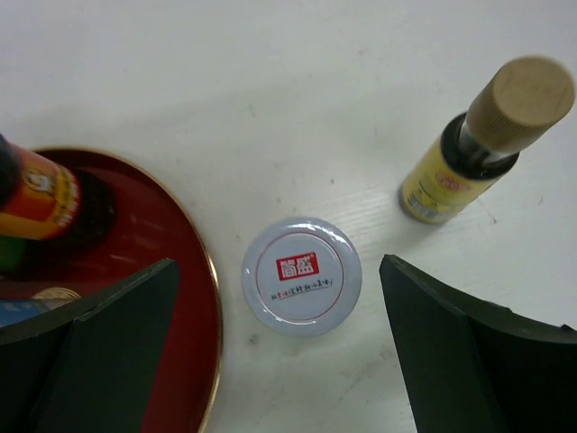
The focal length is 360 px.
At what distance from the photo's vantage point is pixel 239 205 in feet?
0.950

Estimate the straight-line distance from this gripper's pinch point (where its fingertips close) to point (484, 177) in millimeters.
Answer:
105

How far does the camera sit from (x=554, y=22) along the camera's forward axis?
287 millimetres

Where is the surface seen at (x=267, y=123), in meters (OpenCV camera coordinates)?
(-0.019, -0.082, 0.301)

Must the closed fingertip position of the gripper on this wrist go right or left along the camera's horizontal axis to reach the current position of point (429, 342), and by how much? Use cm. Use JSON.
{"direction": "right", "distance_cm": 4.3}

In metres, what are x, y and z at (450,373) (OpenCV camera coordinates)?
(0.038, 0.036, 0.084)

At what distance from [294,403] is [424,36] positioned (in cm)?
31.3

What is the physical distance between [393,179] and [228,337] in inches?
6.97

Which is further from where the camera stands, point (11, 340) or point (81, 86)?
point (81, 86)

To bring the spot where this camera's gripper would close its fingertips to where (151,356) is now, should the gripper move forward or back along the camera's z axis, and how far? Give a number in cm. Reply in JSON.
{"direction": "back", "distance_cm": 2.9}

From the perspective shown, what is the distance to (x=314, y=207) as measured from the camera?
0.282 m

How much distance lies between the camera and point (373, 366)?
9.97 inches

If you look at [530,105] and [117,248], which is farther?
[117,248]

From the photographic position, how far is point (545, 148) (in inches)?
10.55

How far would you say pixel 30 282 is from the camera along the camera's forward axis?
0.295 m

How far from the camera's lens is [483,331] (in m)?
0.071

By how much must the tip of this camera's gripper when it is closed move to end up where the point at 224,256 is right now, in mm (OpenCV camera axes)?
(-48, 10, 134)

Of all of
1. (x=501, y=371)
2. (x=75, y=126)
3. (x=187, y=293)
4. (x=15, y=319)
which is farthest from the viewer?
(x=75, y=126)

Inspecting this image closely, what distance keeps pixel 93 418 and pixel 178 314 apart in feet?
0.632

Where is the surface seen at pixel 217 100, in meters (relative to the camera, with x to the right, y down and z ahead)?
(-0.064, -0.105, 0.311)

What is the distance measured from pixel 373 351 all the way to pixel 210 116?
232mm

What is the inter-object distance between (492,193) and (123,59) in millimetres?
344

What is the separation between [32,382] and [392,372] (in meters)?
0.234

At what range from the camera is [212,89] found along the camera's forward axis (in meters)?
0.314

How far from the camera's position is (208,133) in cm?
30.6

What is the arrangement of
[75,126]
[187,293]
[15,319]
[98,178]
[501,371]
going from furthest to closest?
[75,126] > [98,178] > [187,293] > [15,319] > [501,371]

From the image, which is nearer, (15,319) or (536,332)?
(536,332)
